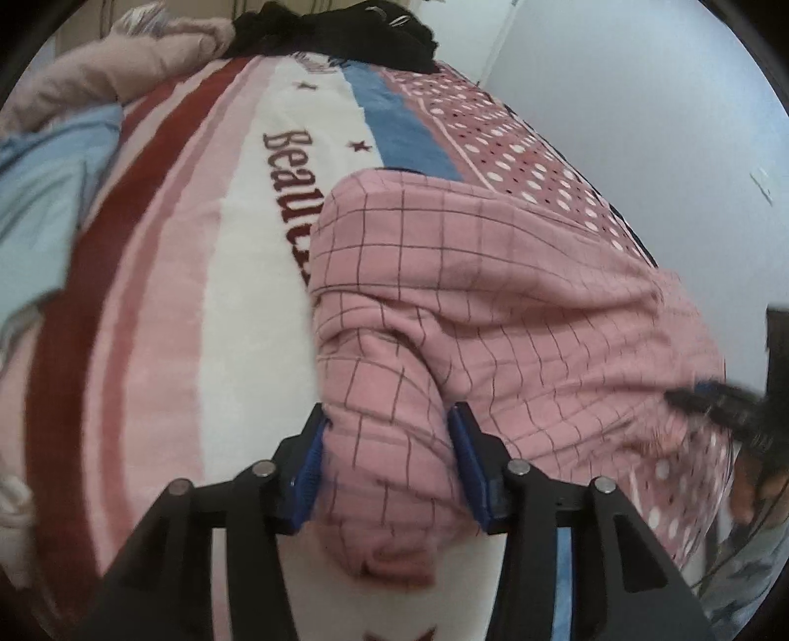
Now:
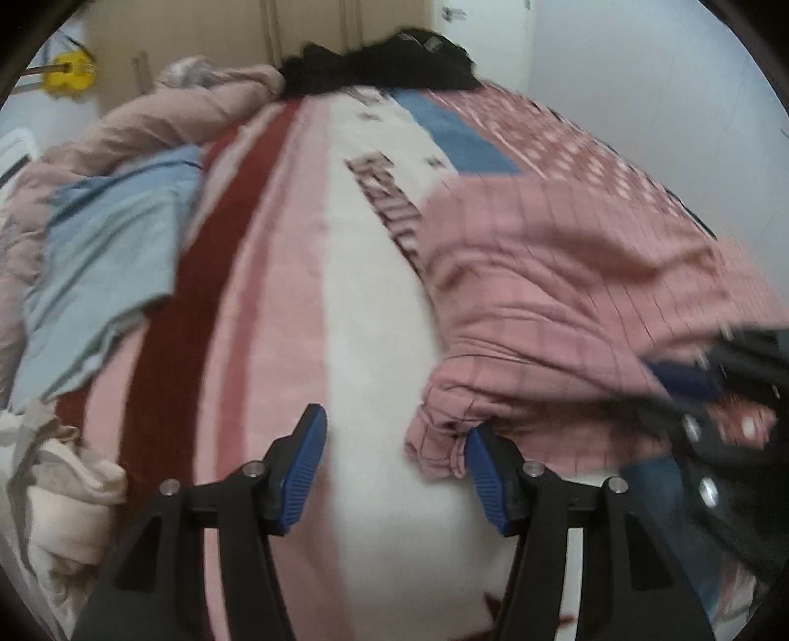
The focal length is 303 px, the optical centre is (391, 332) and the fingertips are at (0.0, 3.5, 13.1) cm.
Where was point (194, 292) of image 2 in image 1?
[82, 287]
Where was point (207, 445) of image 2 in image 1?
[92, 473]
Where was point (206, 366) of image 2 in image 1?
[87, 380]
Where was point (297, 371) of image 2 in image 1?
[167, 394]
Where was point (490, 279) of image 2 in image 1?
[377, 305]
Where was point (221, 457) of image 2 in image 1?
[105, 488]
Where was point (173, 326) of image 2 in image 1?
[62, 327]
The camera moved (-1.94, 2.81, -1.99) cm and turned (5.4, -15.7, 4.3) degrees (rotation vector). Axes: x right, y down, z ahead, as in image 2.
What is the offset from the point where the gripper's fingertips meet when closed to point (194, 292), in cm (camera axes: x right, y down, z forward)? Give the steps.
Same point in image 1: (82, 287)
Lens distortion: significant, but it mostly cancels in the depth
Without the rotation = (82, 287) rotated by (-5.4, 15.7, -4.3) degrees = (217, 338)
Shift in y = 338 - 292 = 46 px
Pixels from centre = 338 - 332 = 6 px
Depth = (focal length × move down - pixels from centre × move ahead) / shift = (303 × 2.81 - 6 × (-1.99)) / 46 = (851.43 - (-11.94)) / 46 = 863.37 / 46 = 18.8 cm
Right of the camera ≈ -14.6 cm
Down from the camera ≈ -2.9 cm
From the fingertips = (right, down, depth) - fingertips = (-14.6, -2.9, 18.8) - (0.0, 3.5, 13.1) = (-14.6, -6.4, 5.7) cm
Would the fingertips close on that exact spot? no
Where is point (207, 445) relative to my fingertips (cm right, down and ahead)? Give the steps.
Same point in image 1: (92, 473)
Lens distortion: too large to triangulate
Estimated depth ≈ 12.6 cm
Right of the camera ≈ -9.4 cm
Down from the camera ≈ 5.8 cm
From the fingertips = (right, down, depth) - fingertips = (-9.4, 5.8, 12.6) - (0.0, 3.5, 13.1) = (-9.4, 2.3, -0.5) cm
Would the fingertips close on that exact spot? no
